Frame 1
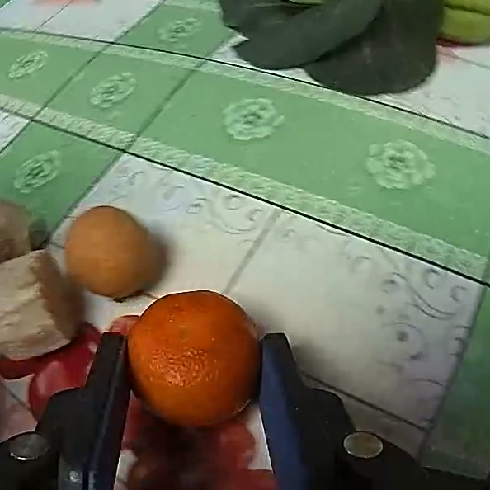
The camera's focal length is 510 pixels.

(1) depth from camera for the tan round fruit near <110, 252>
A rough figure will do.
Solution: 14 centimeters from the camera.
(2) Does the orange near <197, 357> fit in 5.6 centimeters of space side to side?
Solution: yep
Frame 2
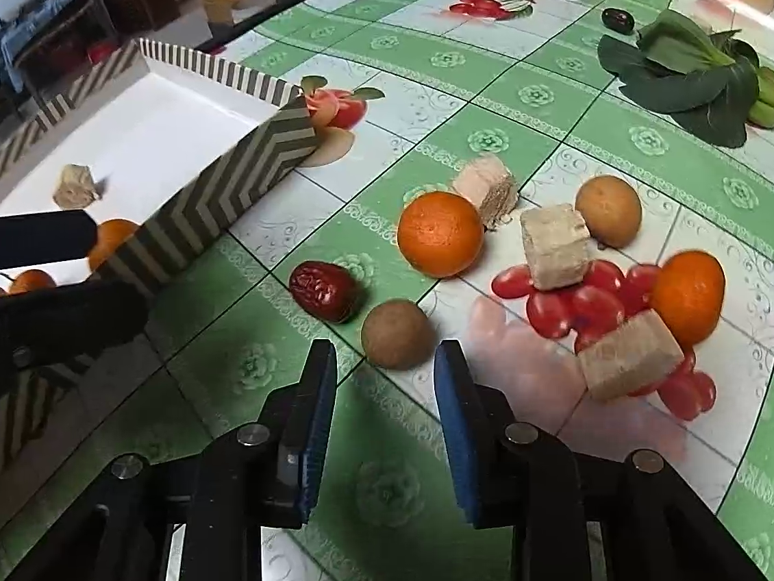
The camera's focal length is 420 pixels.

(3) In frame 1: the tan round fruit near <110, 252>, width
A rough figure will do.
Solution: That'd be about 3 centimeters.
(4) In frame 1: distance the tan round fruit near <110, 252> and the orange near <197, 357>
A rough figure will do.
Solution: That's roughly 4 centimeters.
